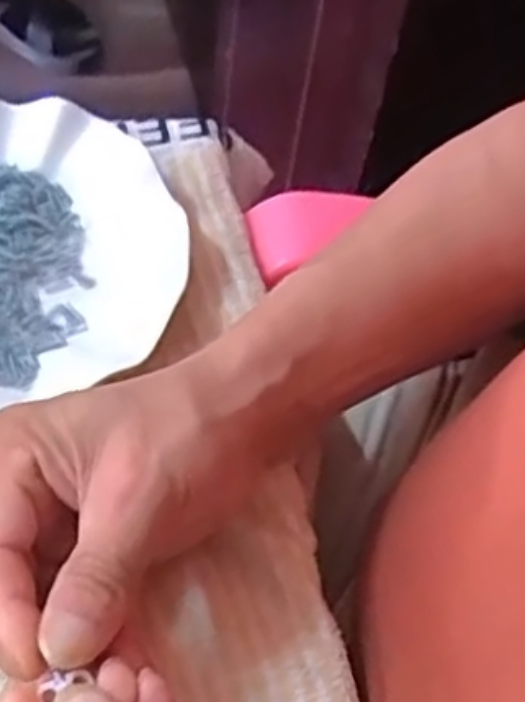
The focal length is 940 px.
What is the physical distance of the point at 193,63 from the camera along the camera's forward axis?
153.8 centimetres

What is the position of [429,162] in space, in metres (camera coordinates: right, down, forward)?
(0.072, -0.080, 0.436)

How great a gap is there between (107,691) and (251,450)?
101 millimetres

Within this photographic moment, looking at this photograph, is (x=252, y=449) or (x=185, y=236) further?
(x=185, y=236)

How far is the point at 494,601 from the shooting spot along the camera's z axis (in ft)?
0.97

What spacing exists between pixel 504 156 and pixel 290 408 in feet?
0.49

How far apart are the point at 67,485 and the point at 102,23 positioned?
1311 millimetres

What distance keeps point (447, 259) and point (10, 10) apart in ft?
3.79

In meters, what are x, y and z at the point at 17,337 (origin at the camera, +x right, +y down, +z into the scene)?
(-0.105, -0.005, 0.402)

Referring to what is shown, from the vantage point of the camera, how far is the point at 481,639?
293 millimetres

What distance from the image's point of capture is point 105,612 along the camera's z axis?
10.74 inches

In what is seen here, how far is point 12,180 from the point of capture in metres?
0.45

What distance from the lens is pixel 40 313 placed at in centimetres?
41.3

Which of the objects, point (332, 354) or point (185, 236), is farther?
point (185, 236)

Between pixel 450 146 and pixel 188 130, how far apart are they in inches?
5.47

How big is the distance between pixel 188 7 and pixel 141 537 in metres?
1.35

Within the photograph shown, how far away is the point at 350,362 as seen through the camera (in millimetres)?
370

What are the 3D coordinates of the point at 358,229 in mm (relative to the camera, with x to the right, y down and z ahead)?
(39, -48, 400)

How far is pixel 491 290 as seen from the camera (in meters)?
0.40

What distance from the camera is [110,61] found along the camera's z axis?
4.760ft
